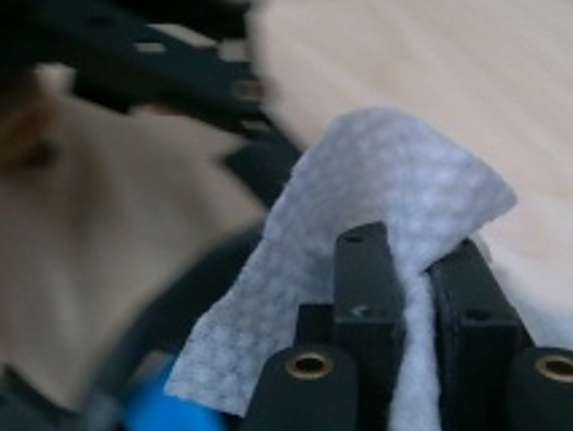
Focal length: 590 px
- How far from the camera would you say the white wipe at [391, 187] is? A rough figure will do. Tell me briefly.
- The white wipe at [391, 187] appears at a camera distance of 9 cm.
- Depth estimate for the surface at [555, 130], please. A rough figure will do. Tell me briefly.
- Seen from the camera, the surface at [555, 130] lies at a depth of 17 cm.
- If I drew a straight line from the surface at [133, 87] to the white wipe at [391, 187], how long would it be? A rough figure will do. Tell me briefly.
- distance from the surface at [133, 87] to the white wipe at [391, 187] is roughly 7 cm
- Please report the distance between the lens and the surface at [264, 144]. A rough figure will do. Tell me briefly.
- The camera is separated from the surface at [264, 144] by 14 cm.
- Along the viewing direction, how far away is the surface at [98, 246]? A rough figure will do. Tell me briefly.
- In camera coordinates, the surface at [98, 246] has a depth of 18 cm.
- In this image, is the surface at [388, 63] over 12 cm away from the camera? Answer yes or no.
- yes
